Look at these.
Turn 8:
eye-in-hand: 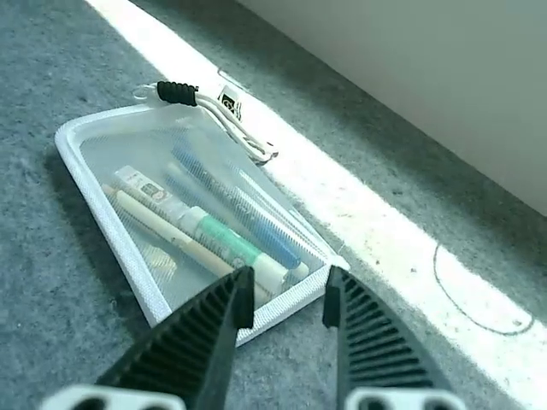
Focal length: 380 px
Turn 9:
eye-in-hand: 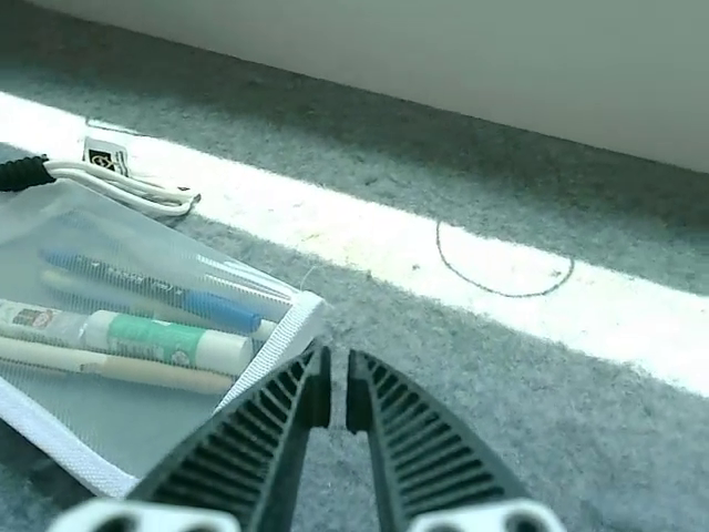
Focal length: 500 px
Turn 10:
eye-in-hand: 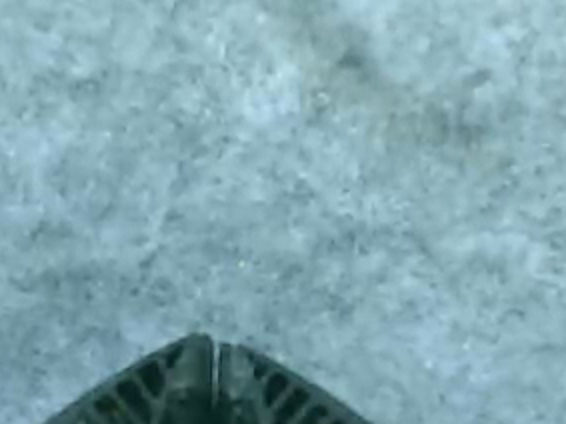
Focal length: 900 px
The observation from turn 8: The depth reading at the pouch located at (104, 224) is 25 centimeters.
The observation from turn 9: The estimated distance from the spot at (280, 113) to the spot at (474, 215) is 20 centimeters.
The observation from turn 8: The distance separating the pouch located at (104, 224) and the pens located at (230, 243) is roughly 8 centimeters.
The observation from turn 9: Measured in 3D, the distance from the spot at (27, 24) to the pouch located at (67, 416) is 50 centimeters.
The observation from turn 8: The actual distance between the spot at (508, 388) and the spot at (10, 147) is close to 39 centimeters.
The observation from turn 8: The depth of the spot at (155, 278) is 25 centimeters.
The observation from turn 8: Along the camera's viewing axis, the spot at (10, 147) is 28 centimeters out.
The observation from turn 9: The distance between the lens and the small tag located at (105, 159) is 33 centimeters.
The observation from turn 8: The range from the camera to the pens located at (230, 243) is 25 centimeters.
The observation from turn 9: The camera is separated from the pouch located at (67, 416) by 23 centimeters.
